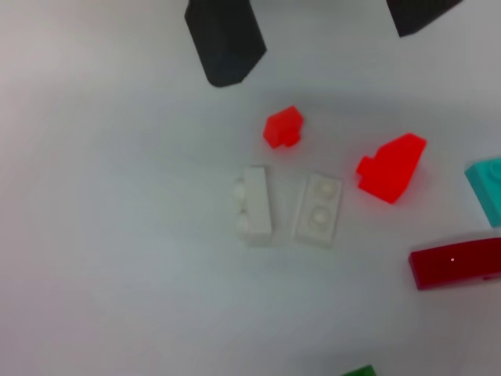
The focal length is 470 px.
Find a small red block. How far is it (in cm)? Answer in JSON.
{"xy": [282, 127], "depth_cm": 21.7}
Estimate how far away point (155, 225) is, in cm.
20.4
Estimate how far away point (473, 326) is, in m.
0.202
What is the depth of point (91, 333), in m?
0.182
